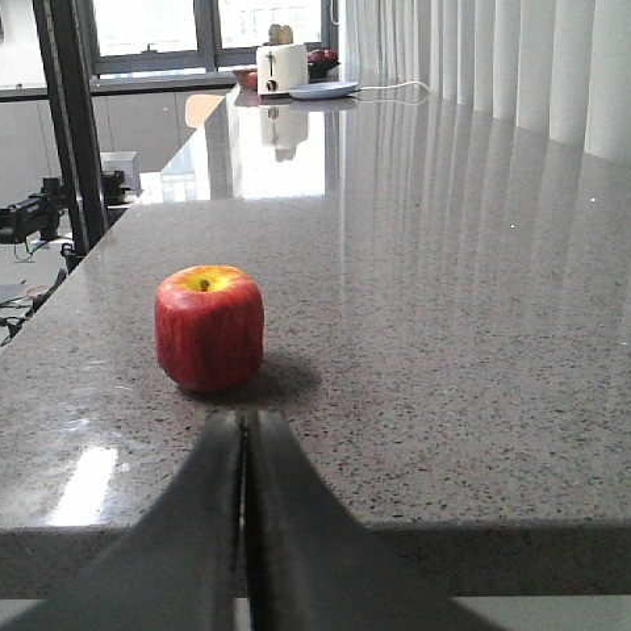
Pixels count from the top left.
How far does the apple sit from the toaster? 1.96 metres
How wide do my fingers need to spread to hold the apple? 0.06 metres
